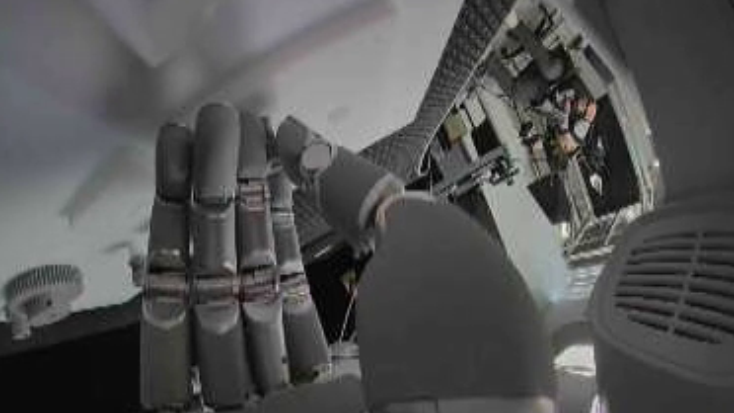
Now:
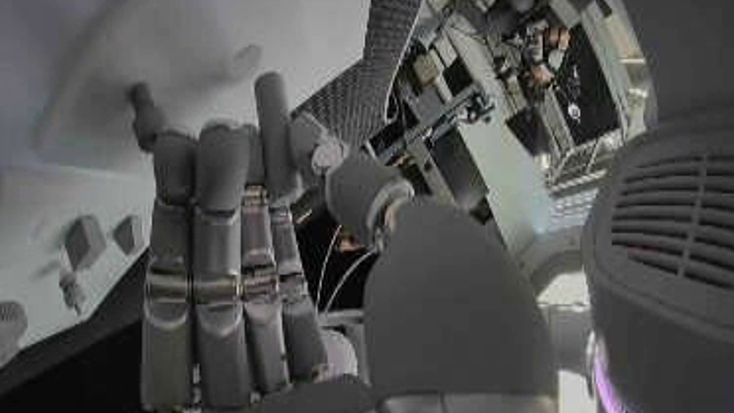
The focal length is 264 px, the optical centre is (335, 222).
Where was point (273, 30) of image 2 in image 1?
[360, 94]
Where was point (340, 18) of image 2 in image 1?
[406, 90]
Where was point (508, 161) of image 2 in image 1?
[528, 225]
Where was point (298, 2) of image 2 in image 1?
[383, 76]
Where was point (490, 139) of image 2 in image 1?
[512, 202]
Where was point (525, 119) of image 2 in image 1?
[548, 186]
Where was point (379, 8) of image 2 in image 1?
[435, 83]
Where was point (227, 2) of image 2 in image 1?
[340, 70]
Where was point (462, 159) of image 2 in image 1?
[483, 218]
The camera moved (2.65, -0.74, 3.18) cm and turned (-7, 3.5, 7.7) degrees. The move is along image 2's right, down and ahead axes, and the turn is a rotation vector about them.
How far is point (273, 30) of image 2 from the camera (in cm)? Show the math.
Same point in image 1: (360, 94)
Lens distortion: too large to triangulate
Estimated depth ≈ 11.4 cm
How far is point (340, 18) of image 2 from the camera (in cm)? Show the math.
Same point in image 1: (406, 90)
Lens distortion: too large to triangulate
Estimated depth ≈ 14.4 cm
